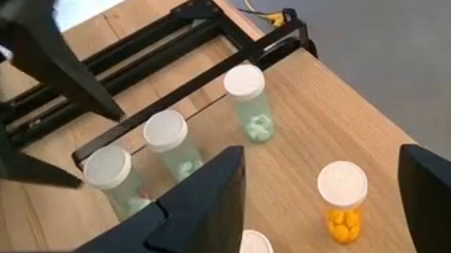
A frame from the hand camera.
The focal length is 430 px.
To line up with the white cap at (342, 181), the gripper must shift right.
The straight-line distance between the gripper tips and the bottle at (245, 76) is 18.3 cm.
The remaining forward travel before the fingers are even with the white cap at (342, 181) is 10.2 cm.
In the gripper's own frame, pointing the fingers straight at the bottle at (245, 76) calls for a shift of 3.9 cm to the left and 3.8 cm down.
